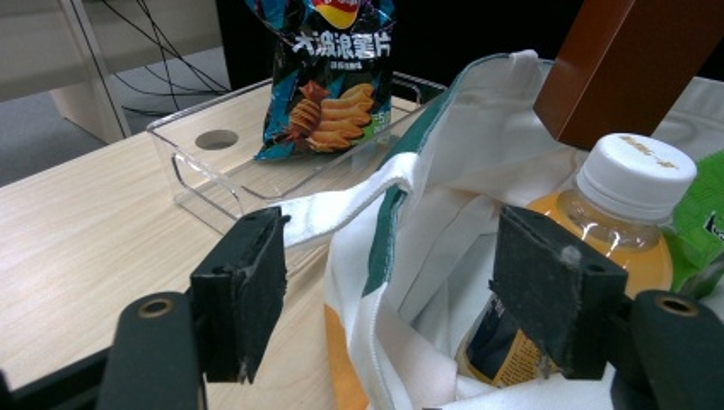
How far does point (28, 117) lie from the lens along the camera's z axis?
1.740 meters

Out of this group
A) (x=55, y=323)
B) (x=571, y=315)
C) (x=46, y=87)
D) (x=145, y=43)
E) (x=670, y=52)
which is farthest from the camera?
(x=145, y=43)

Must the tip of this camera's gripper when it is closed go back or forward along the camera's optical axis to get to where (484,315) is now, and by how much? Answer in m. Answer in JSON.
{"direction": "forward", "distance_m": 0.084}

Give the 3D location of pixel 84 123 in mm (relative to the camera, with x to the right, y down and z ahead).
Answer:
(-1231, -361, 1629)

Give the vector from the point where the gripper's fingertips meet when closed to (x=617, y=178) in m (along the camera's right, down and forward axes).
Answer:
(0.073, -0.016, 0.006)

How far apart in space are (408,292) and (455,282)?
40 mm

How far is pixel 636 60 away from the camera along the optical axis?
0.187 meters

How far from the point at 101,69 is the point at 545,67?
156.8 cm

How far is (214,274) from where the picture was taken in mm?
67

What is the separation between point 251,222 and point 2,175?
1865 millimetres

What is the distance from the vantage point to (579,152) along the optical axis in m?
0.313

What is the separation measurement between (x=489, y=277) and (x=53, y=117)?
220.4 centimetres

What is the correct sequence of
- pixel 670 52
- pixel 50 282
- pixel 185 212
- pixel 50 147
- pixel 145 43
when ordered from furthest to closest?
pixel 50 147 → pixel 145 43 → pixel 185 212 → pixel 50 282 → pixel 670 52

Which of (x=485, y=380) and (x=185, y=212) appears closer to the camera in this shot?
(x=485, y=380)

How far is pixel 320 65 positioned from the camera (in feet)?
1.097

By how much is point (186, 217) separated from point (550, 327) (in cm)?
32.4

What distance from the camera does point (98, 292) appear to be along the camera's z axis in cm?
26.6

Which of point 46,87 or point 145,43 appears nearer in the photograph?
point 46,87

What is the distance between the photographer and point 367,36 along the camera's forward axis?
1.146ft

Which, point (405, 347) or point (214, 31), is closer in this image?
point (405, 347)

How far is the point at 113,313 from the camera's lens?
0.833ft

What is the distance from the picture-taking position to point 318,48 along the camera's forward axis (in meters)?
0.329

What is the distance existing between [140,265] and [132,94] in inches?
80.52

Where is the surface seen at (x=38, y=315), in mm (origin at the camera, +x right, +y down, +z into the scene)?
(-220, 75, 250)

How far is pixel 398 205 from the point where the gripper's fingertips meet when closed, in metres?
0.029

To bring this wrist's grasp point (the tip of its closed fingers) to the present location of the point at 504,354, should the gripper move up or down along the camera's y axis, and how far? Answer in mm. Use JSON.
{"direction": "down", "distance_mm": 65}

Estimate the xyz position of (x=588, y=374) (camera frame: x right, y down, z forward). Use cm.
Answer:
(4.4, 3.3, 7.2)
